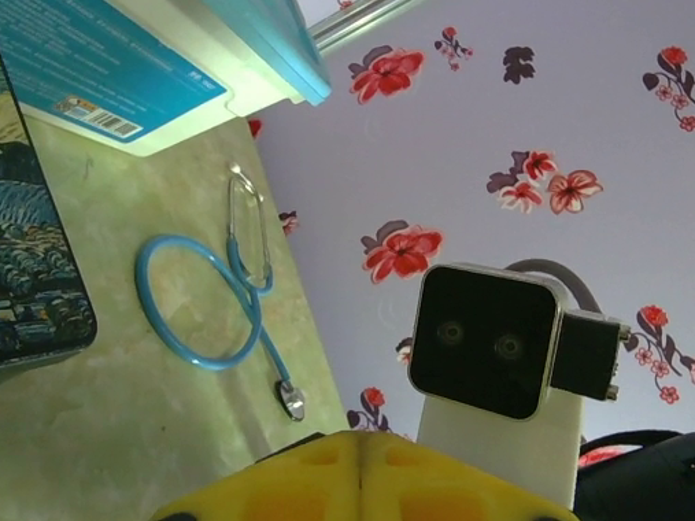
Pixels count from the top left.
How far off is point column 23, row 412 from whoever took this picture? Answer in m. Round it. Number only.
0.28

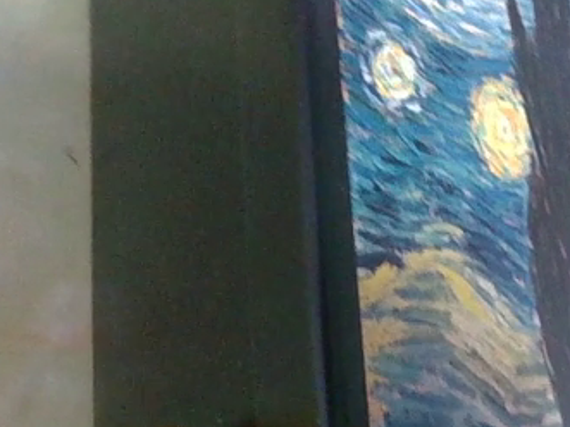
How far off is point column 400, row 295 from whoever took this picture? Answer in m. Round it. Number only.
0.08

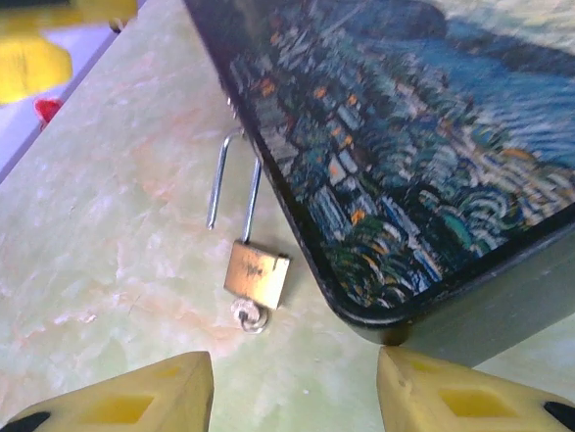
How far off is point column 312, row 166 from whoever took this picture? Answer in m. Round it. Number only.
0.11

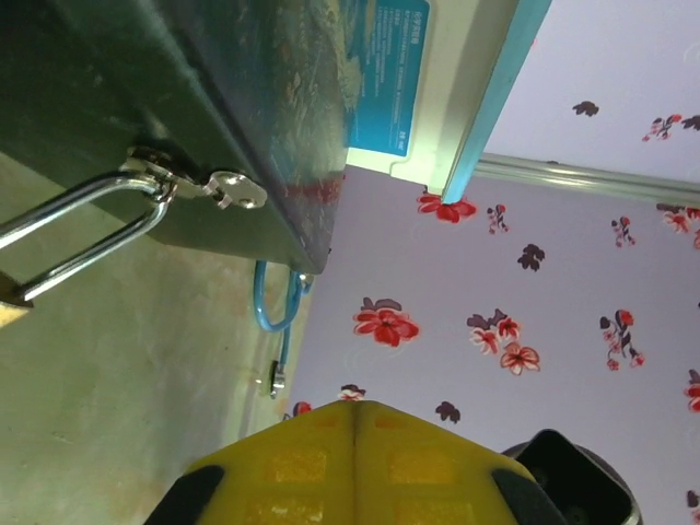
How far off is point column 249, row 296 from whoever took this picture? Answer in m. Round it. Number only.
0.39

